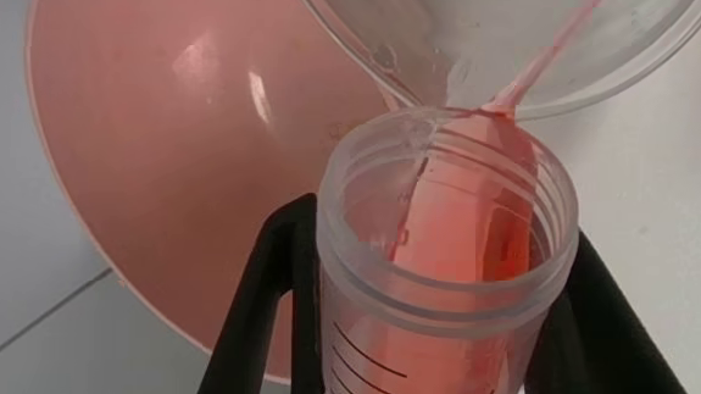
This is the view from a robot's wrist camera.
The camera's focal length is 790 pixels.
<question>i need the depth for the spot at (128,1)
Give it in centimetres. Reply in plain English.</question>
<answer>25.3 centimetres from the camera.</answer>
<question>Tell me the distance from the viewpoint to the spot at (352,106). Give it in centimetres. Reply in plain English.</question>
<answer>27.2 centimetres.</answer>
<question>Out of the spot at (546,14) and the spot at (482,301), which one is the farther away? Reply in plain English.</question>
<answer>That would be the spot at (546,14).</answer>
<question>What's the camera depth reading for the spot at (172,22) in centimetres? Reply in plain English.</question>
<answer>Looks like 26.8 centimetres.</answer>
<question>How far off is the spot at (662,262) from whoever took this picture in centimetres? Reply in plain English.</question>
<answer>25.4 centimetres from the camera.</answer>
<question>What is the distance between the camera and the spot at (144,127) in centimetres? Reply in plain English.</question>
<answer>That's 28.8 centimetres.</answer>
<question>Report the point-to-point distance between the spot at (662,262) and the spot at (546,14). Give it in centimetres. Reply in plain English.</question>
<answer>About 8.9 centimetres apart.</answer>
